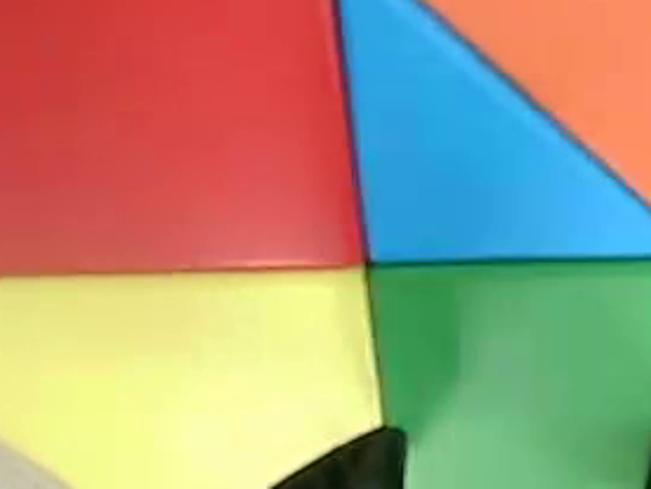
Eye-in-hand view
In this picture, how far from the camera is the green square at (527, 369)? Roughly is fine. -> 0.12 metres.
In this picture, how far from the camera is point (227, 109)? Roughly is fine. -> 0.11 metres.
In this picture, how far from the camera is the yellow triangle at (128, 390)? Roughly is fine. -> 0.13 metres.
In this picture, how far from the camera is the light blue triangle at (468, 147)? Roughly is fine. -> 0.11 metres.
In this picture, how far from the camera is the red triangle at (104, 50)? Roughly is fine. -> 0.11 metres.
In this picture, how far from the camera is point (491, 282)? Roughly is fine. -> 0.11 metres.
